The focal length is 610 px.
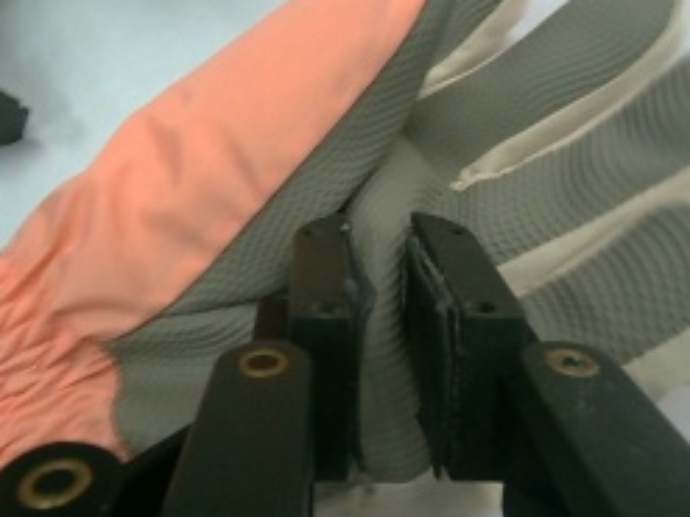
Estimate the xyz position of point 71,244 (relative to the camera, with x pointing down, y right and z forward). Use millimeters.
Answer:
(-3, -63, 138)

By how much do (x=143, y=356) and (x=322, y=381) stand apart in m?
0.067

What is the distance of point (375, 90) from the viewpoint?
0.117 meters

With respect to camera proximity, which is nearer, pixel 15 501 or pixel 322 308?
pixel 15 501

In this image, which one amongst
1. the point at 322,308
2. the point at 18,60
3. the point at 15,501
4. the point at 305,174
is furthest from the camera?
the point at 18,60

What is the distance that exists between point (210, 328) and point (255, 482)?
69 mm

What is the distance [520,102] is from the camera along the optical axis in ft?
0.432

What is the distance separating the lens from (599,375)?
0.068 metres

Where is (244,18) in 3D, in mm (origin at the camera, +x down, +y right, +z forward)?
(-81, -34, 199)

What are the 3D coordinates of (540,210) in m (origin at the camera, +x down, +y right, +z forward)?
(-0.009, 0.036, 0.114)

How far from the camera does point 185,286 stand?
4.77 inches

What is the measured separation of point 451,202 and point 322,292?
5.8cm

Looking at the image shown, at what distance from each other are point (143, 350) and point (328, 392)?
6.6 centimetres

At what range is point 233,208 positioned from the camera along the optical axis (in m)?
0.119

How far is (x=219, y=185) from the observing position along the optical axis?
12.2 centimetres

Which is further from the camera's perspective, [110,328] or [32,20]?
[32,20]

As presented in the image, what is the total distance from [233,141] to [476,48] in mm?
62

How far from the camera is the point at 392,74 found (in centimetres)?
11.7

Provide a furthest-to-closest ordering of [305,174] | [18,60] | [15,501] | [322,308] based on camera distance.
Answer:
1. [18,60]
2. [305,174]
3. [322,308]
4. [15,501]

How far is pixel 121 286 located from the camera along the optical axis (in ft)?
0.416

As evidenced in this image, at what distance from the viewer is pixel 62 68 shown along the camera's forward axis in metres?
0.203

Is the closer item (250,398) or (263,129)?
(250,398)
